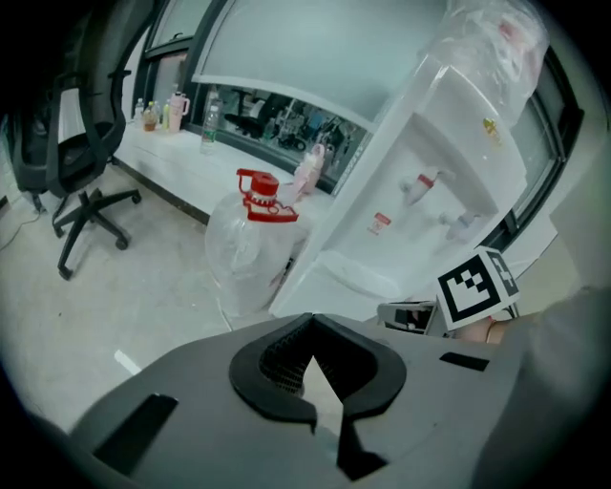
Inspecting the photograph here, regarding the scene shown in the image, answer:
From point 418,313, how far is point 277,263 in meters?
0.316

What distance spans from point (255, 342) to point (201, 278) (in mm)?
672

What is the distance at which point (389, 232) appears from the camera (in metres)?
0.265

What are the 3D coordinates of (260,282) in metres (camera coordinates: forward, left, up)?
(0.383, 0.132, -0.109)

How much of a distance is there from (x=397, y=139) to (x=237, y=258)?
1.146 ft

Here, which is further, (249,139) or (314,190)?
(249,139)

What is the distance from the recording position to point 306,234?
611mm

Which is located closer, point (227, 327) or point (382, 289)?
point (382, 289)

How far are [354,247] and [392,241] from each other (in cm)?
8.1

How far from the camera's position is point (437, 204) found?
197 mm

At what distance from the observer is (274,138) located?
799 mm

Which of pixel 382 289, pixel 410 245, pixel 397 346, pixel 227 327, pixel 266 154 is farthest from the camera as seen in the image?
pixel 266 154

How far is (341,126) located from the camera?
0.667 meters

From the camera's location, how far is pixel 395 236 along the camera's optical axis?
0.265 metres

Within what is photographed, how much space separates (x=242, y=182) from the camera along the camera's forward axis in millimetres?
354

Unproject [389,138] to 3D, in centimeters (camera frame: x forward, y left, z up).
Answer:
(15.2, -10.8, 14.0)

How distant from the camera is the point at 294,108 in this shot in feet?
2.141
